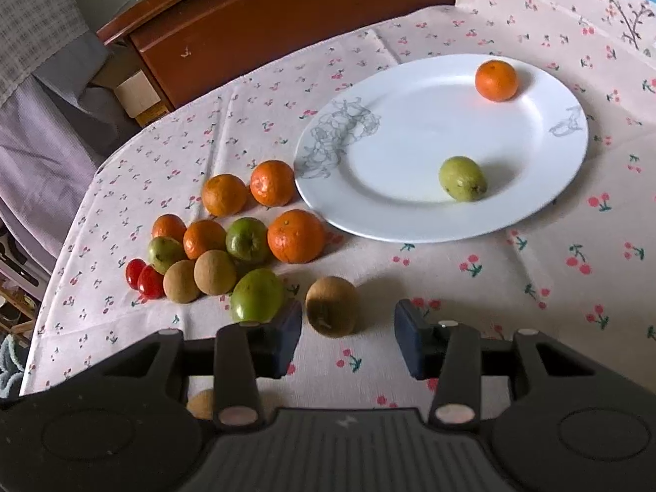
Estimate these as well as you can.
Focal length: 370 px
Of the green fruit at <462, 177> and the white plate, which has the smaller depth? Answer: The green fruit
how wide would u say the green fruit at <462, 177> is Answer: 1.1 inches
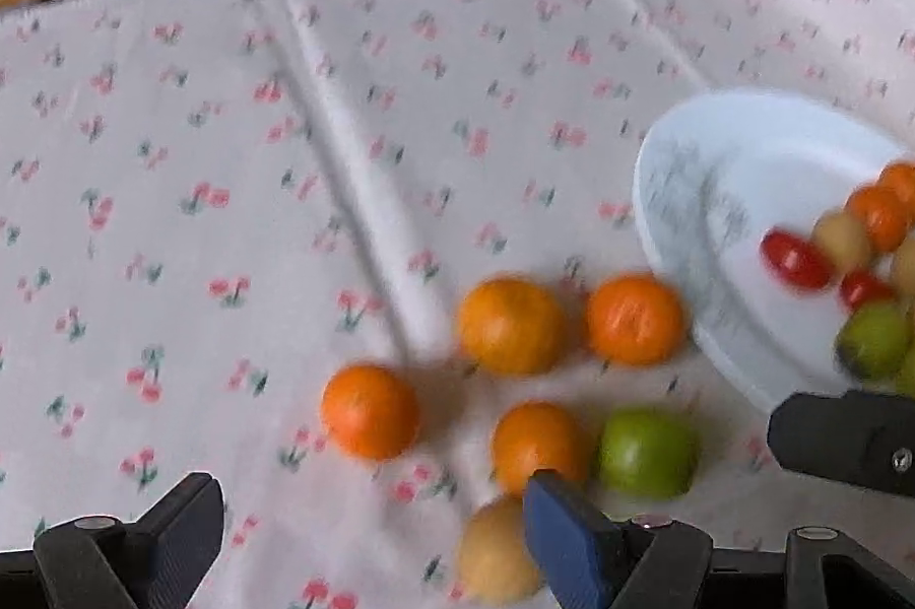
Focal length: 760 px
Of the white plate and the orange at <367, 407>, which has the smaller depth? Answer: The orange
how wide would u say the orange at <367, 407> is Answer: 1.1 inches
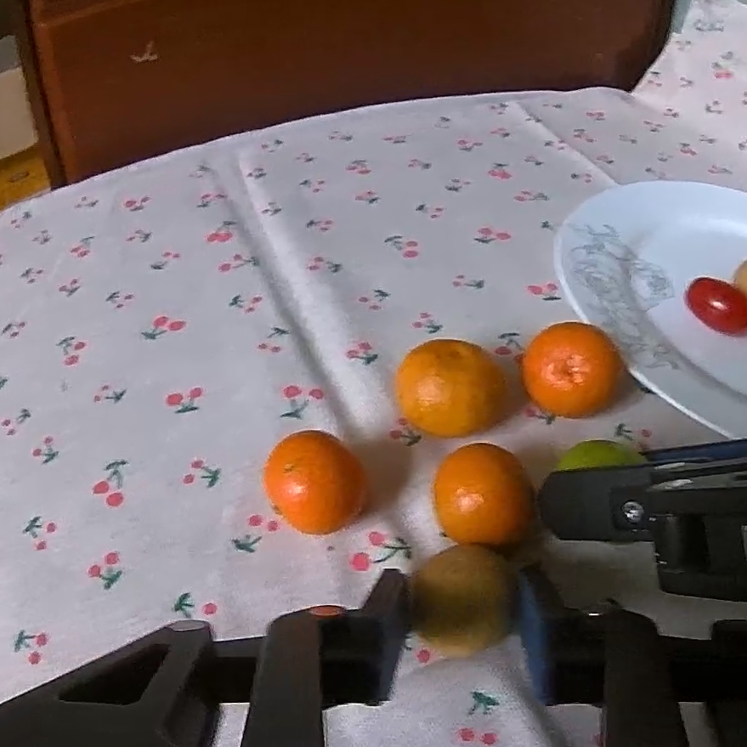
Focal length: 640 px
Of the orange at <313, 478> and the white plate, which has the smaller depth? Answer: The orange
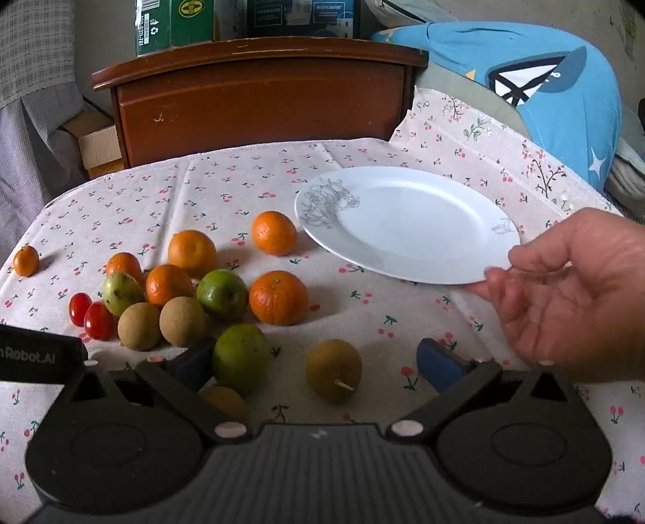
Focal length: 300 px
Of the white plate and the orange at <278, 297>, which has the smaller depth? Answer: The orange
